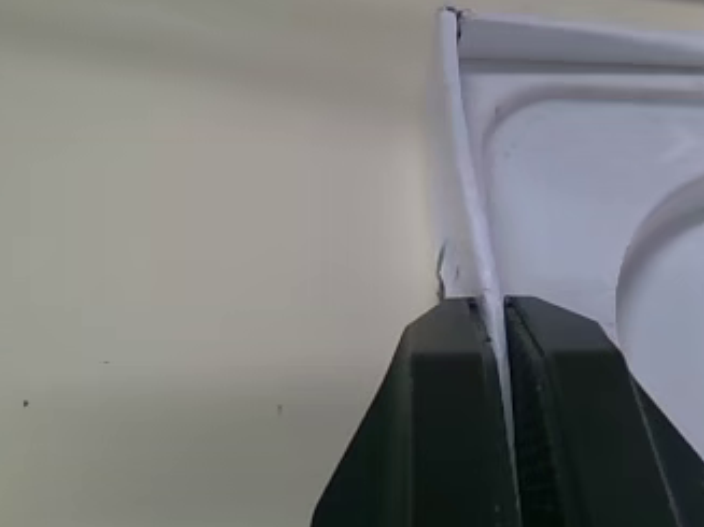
What distance separates the point at x=336, y=158 from the camera in centimeters? Reply in plain English.
About 13.1 centimeters.
How much distance separates the camera from the point at x=586, y=508 in centimeters? Reply in plain English.
It's 6.3 centimeters away.
Depth comparison between the point at x=627, y=265 and the point at x=507, y=407: which is farther? Reply in plain English.
The point at x=627, y=265 is the farther one.
Who's farther from the camera here, the point at x=558, y=452 or the point at x=313, y=95? Reply in plain English.
The point at x=313, y=95 is more distant.
Please give distance of the point at x=336, y=158 from the point at x=627, y=265. Report lengths in centimeters. Reply in plain English.
Estimated: 4.7 centimeters.
Guess how far the point at x=201, y=446 is from the lens. Report lengths in centimeters. Reply in plain English.
Somewhere near 11.5 centimeters.
Could you tell me how far apart the point at x=201, y=446 and the point at x=586, y=508 really are in centimeters? Reply in plain English.
It's about 6.4 centimeters.
